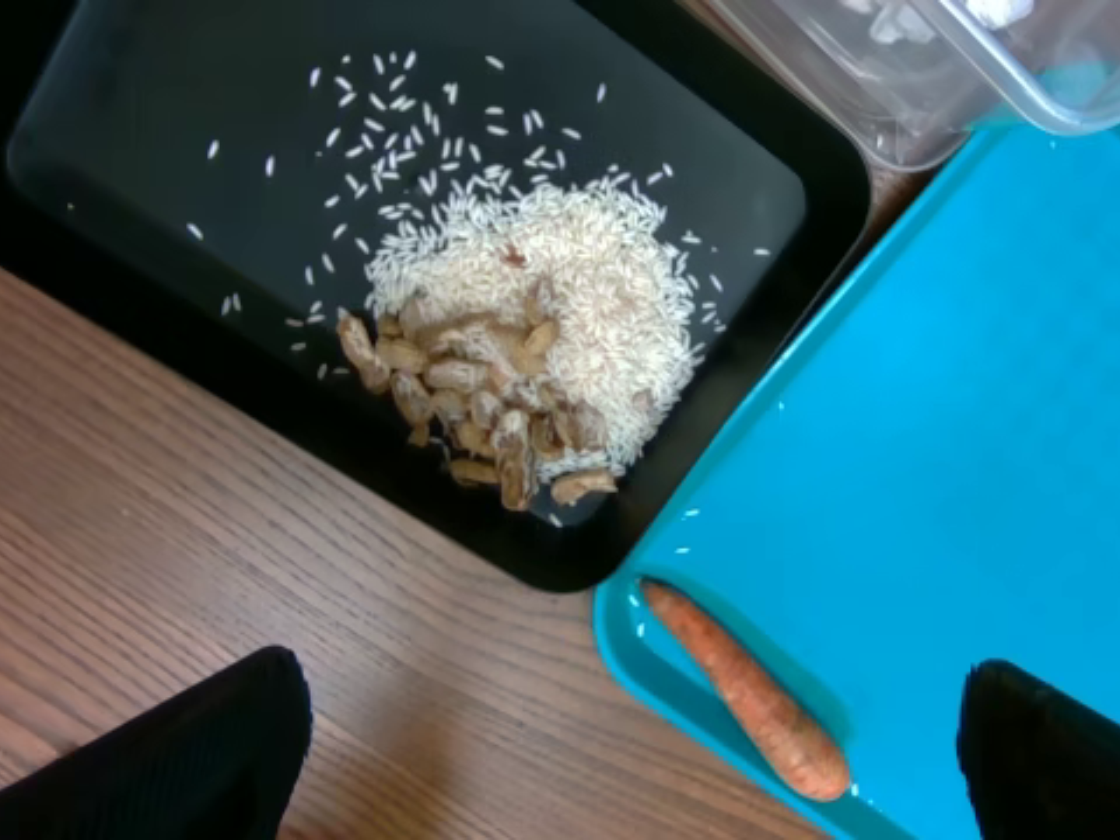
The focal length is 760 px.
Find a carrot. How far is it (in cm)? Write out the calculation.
Location: (799, 747)
Edges: (641, 589), (842, 795)
Apparent size = √((842 − 641)² + (795 − 589)²) = 288 px
Real size ≈ 11.9 cm
Depth = focal length × real size / apparent size = 760 × 11.9 / 288 = 31.4 cm
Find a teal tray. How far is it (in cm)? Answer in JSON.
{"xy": [1037, 474], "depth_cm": 31.4}
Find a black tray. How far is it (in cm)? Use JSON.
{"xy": [66, 185], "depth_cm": 26.5}
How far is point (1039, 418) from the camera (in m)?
0.31
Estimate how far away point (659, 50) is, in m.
0.27
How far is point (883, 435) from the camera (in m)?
0.31
